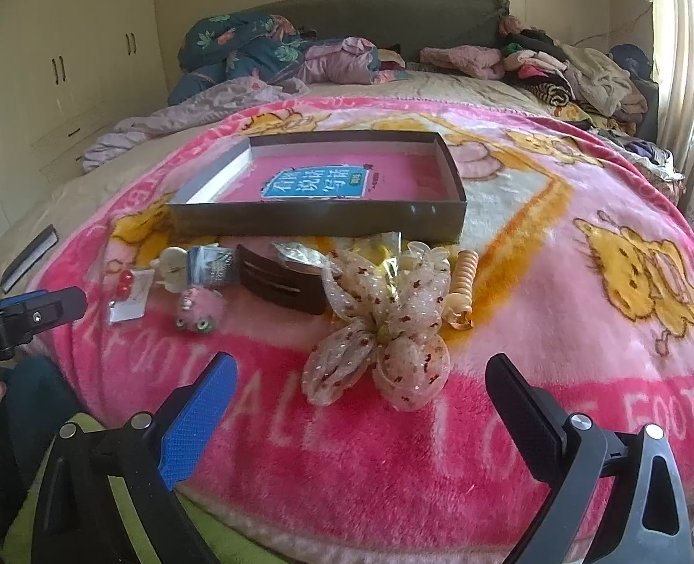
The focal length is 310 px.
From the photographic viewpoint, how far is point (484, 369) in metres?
0.18

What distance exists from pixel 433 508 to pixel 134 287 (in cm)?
30.9

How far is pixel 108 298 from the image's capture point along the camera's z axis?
0.808ft

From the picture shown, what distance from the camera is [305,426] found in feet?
0.56

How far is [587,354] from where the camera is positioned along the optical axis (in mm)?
169

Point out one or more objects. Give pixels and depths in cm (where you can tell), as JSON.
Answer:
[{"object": "white clip", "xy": [172, 266], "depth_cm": 23.9}, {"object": "dark book", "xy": [30, 256]}, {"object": "pink blanket", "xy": [588, 351], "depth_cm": 17.1}, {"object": "beige coil tie", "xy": [464, 288]}, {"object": "pink fuzzy charm", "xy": [197, 311], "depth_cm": 20.9}, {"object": "brown barrette", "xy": [284, 283], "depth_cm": 23.0}]

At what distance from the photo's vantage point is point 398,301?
18.4 centimetres

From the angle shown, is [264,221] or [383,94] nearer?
[264,221]

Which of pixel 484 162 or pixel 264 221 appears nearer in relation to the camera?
pixel 264 221

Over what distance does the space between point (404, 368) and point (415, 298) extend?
4.2 cm

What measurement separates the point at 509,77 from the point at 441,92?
82.0 cm

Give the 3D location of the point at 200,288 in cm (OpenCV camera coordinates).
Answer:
(-11.3, 0.5, 21.6)

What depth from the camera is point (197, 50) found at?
3.336ft

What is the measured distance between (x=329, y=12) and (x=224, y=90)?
130.9 cm

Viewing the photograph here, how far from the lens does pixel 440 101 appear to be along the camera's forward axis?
71.7cm

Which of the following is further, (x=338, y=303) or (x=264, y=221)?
(x=264, y=221)

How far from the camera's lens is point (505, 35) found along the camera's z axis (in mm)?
1246

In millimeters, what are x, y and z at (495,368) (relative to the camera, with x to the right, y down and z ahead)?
(54, 32, 99)
